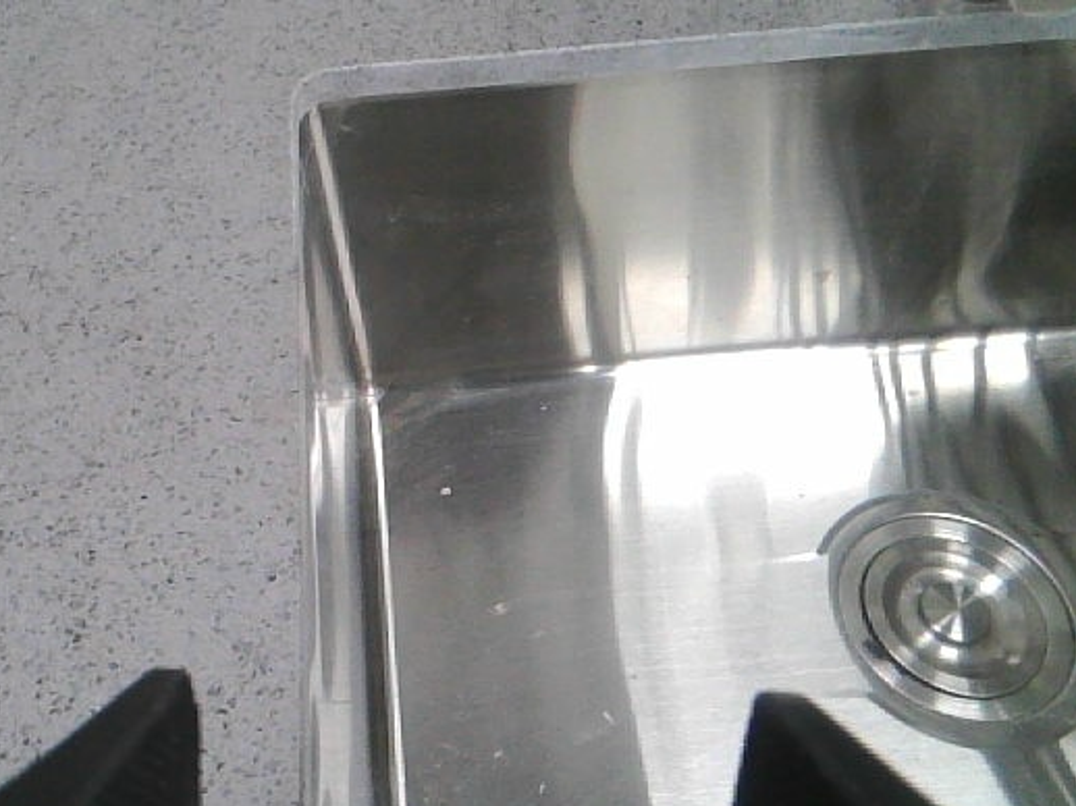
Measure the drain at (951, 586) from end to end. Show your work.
Actual size ≈ 12.3 cm
Endpoints: (939, 497), (974, 740)
Apparent size = √((974 - 939)² + (740 - 497)²) = 246 px
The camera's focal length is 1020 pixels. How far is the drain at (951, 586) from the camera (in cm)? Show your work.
Distance from the camera = focal length × actual size / apparent size = 1020 × 12.3 / 246 = 51.0 cm
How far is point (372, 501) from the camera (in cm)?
51.9
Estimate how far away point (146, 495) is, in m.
0.306
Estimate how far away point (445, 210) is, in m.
0.464
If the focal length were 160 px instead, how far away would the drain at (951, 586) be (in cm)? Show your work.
Distance from the camera = focal length × actual size / apparent size = 160 × 12.3 / 246 = 8.0 cm
